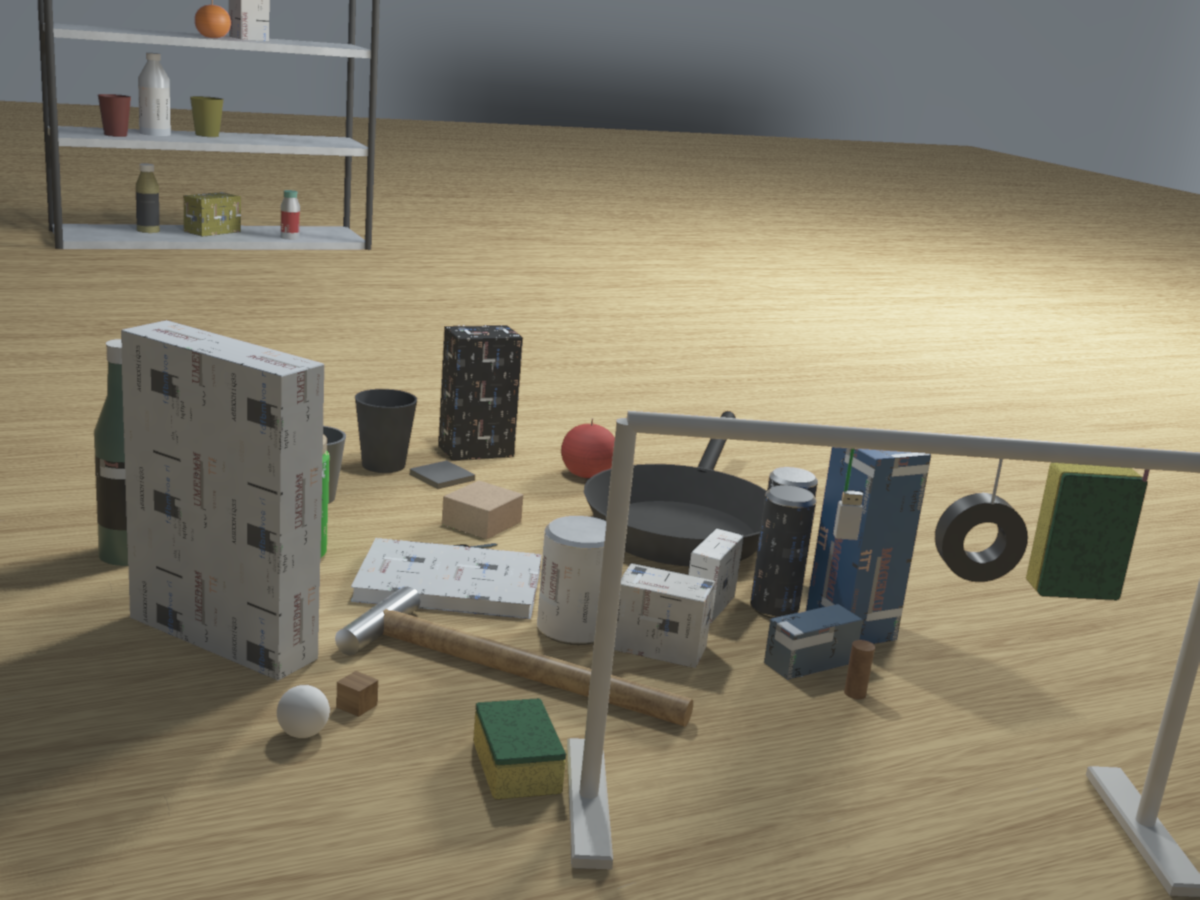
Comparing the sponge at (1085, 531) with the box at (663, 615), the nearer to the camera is the sponge.
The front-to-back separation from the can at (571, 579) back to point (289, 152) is 1.60 m.
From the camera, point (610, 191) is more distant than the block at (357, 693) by 3.12 m.
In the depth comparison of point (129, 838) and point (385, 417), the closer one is point (129, 838).
